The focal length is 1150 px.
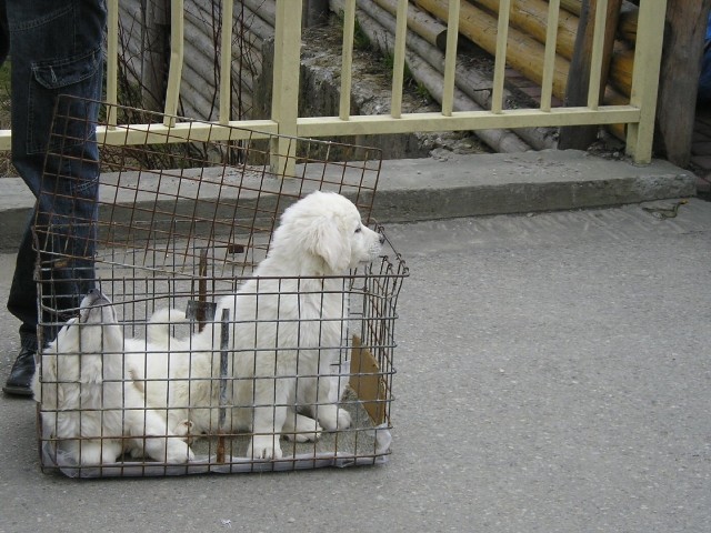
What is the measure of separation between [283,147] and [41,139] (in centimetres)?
212

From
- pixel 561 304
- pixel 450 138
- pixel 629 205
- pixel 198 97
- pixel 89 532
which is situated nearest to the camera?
pixel 89 532

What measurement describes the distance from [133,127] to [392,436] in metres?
2.41

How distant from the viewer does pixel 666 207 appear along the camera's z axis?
6.05 metres

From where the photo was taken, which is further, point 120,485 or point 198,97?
point 198,97

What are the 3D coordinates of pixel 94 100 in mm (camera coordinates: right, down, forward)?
(-835, -532, 3676)

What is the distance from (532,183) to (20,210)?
8.32 feet

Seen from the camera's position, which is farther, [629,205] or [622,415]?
[629,205]

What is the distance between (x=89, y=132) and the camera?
12.3 ft

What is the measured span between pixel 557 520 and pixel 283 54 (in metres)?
2.98

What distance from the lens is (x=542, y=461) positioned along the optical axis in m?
3.55

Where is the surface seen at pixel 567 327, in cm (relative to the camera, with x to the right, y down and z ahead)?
(86, 25, 465)

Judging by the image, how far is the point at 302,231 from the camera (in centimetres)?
352

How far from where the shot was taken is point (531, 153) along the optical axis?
21.2ft

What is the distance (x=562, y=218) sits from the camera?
5.93 metres

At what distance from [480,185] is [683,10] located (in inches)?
59.1

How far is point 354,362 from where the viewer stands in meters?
4.01

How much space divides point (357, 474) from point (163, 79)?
18.8 ft

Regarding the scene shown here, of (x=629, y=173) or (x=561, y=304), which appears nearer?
(x=561, y=304)

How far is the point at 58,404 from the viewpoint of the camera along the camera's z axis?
3.27m

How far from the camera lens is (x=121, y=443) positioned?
335cm

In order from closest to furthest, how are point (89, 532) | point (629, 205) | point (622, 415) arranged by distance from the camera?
point (89, 532) → point (622, 415) → point (629, 205)

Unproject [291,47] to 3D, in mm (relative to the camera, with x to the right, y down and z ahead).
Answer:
(-305, -1048, 5477)
